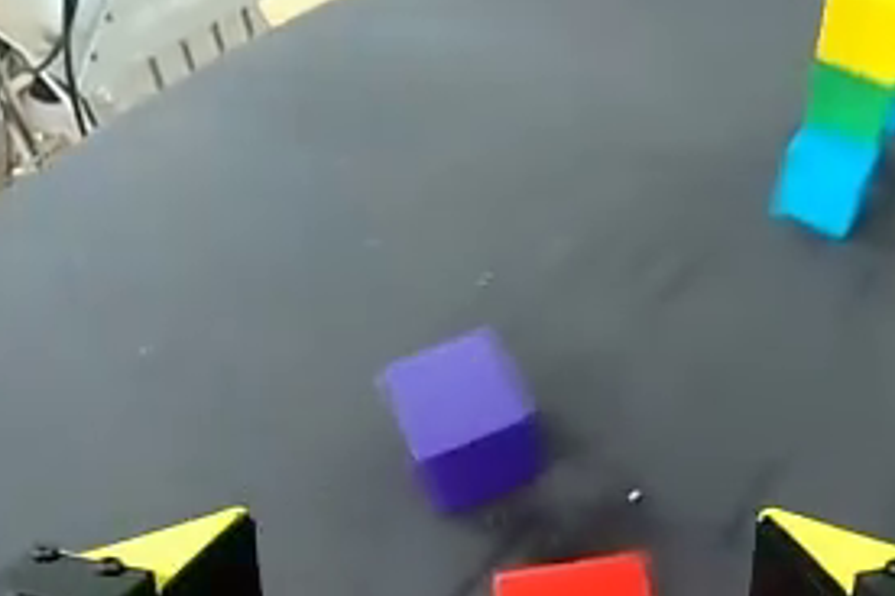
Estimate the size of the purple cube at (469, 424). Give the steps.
Physical size ≈ 4.1 cm
Edge pixels: (437, 347), (498, 494)
Apparent size = √((498 − 437)² + (494 − 347)²) = 159 px
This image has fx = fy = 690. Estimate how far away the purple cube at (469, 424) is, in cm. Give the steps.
Depth = focal length × physical size ÷ apparent size = 690 × 4.1 ÷ 159 = 17.8 cm
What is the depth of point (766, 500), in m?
0.17
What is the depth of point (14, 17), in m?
0.48
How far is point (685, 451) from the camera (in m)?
0.18
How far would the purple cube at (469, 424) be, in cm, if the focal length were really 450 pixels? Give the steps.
Depth = focal length × physical size ÷ apparent size = 450 × 4.1 ÷ 159 = 11.6 cm
